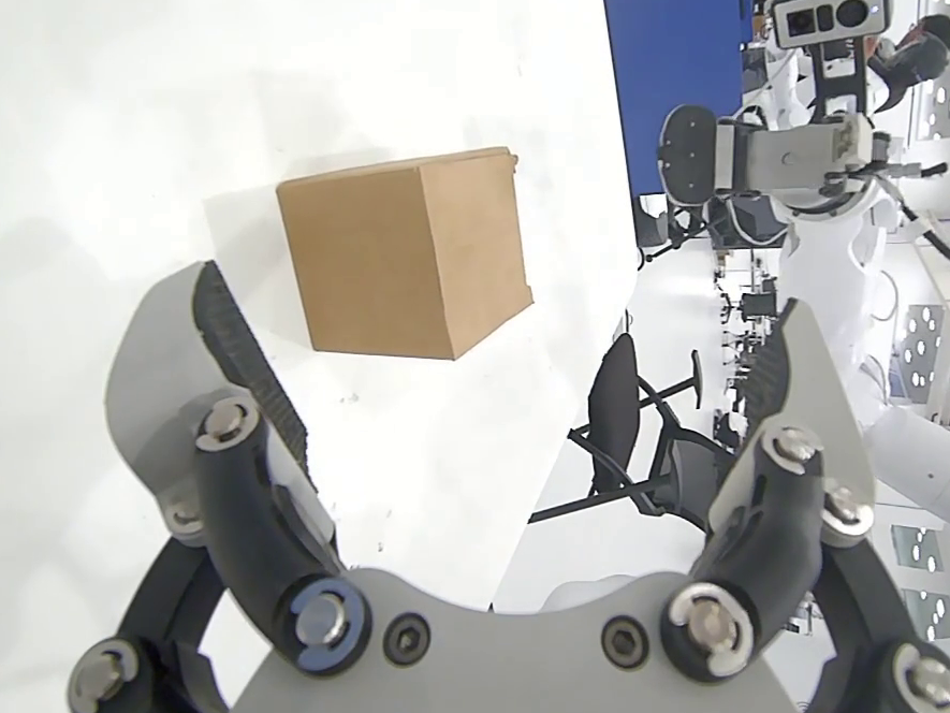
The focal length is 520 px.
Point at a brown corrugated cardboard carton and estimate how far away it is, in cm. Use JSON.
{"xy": [409, 251], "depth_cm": 21.3}
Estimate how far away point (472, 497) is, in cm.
37.8
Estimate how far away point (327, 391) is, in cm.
25.8
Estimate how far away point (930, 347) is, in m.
5.69
